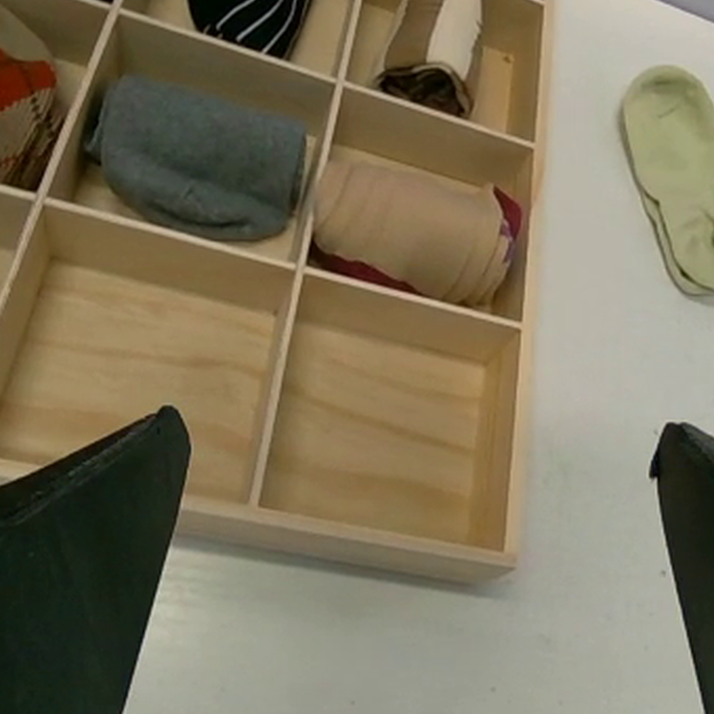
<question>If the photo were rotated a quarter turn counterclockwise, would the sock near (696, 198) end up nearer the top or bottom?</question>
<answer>Top.</answer>
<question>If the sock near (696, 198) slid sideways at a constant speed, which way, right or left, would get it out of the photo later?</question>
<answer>Left.</answer>
